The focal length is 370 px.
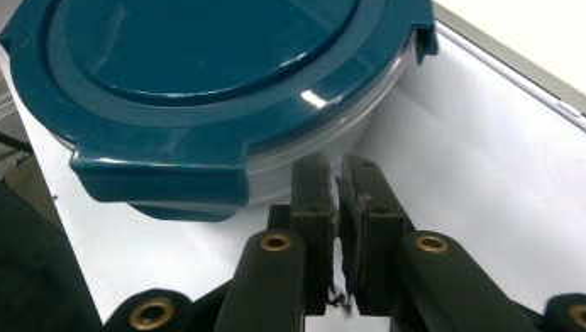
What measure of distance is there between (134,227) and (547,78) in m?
0.200

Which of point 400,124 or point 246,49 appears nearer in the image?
point 246,49

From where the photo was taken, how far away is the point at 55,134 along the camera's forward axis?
11.1 centimetres

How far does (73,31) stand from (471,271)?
0.143m

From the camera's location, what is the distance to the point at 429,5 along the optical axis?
0.384ft

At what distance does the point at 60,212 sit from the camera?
0.178 m

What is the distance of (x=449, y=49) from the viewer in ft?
0.641

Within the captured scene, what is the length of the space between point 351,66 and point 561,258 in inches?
4.35

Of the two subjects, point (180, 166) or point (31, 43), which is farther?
point (31, 43)

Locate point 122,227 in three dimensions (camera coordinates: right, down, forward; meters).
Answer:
(-0.079, 0.029, 0.170)

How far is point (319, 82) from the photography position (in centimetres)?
10.8

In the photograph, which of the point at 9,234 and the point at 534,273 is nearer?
the point at 534,273

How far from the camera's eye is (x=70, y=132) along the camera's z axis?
10.9cm

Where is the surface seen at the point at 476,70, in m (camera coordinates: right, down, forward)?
(0.093, -0.049, 0.186)

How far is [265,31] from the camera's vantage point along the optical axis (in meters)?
0.117

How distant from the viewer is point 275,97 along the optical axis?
10.7cm

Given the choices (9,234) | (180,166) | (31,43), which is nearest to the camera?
(180,166)

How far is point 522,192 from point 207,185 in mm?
130

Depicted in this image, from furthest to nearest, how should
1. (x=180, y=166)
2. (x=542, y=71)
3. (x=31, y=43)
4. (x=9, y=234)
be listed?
(x=9, y=234) → (x=542, y=71) → (x=31, y=43) → (x=180, y=166)

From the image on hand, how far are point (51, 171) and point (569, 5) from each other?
27.5 centimetres

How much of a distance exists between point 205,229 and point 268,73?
0.279ft

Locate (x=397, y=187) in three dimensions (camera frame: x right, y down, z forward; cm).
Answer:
(4.6, 0.9, 16.2)

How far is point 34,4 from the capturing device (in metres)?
0.138
